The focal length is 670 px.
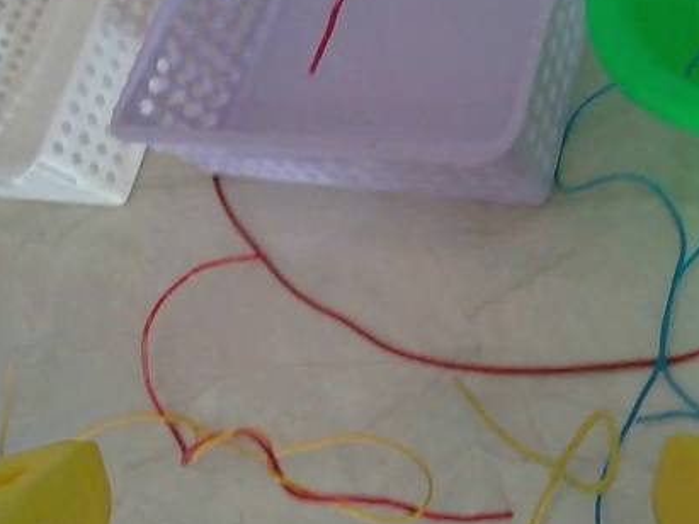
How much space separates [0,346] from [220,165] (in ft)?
0.789

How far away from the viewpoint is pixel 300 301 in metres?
0.387

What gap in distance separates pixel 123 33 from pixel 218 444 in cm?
28.9

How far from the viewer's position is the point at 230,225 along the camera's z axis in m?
0.435

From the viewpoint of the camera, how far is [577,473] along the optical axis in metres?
0.287

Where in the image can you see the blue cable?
(682, 235)

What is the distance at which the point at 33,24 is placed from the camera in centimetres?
61.2

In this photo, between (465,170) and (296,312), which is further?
(296,312)

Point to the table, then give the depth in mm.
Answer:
(34, 322), 503 mm

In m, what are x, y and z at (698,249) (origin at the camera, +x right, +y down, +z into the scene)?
(0.154, -0.006, 0.289)

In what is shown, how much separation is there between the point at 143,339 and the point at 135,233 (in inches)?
3.24

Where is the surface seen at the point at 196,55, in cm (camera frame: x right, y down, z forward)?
(-10.0, -13.5, 43.0)

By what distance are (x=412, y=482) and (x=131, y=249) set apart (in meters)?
0.264

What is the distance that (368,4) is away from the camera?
0.434m

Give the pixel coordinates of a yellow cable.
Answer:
(352, 438)

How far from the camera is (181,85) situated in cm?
42.4

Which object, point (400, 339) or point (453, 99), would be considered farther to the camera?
point (453, 99)

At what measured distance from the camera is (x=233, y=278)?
419mm

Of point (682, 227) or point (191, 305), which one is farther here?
point (191, 305)

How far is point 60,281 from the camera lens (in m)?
0.503
